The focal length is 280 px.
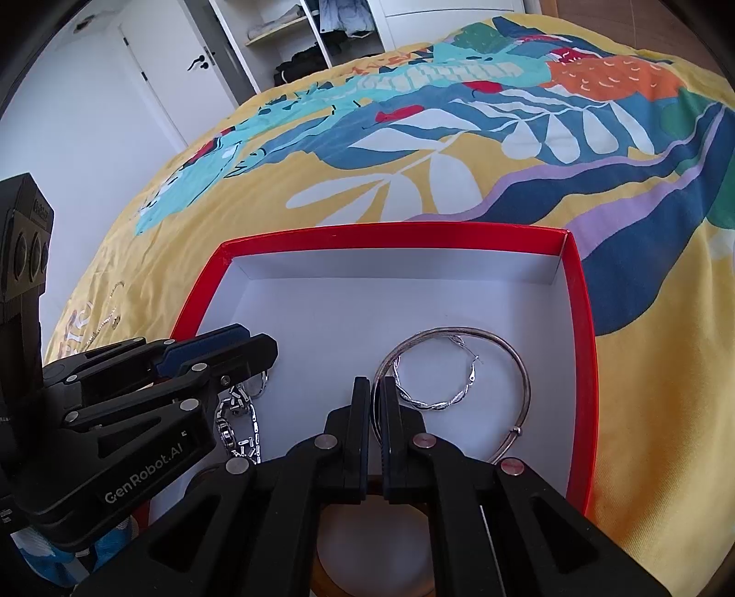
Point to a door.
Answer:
(183, 93)

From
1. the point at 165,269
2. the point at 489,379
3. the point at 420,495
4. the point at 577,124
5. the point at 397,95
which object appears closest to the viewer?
the point at 420,495

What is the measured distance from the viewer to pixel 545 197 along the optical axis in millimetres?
138

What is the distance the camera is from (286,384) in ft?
0.45

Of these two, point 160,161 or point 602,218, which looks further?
point 160,161

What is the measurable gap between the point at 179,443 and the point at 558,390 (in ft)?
0.44

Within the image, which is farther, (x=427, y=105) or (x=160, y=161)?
(x=160, y=161)

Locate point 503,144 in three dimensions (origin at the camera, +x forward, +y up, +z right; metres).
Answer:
(0.179, 0.134, 0.103)

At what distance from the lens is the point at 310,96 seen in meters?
0.51

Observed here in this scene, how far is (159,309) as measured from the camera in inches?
8.71

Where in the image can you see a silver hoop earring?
(443, 404)

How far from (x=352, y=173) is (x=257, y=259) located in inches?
4.37

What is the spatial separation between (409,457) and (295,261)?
125 mm

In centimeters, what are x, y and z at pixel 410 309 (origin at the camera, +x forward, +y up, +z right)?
(13.8, 0.2, 1.8)

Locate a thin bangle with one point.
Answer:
(514, 362)

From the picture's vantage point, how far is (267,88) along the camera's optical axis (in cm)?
106.0

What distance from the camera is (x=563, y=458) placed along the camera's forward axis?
7.9cm

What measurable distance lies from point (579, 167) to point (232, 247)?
0.25 meters

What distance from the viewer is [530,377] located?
10.2cm

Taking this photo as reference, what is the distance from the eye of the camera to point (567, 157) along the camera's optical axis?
0.510ft
